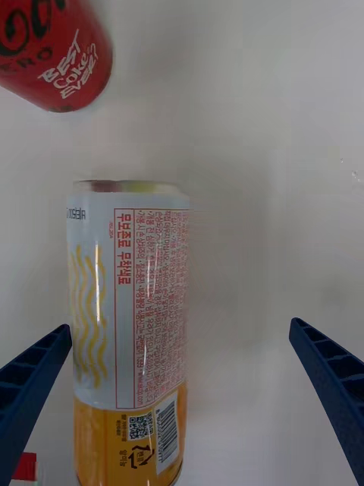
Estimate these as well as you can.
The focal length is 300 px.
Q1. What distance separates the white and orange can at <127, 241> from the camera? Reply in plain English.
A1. That's 10.6 cm.

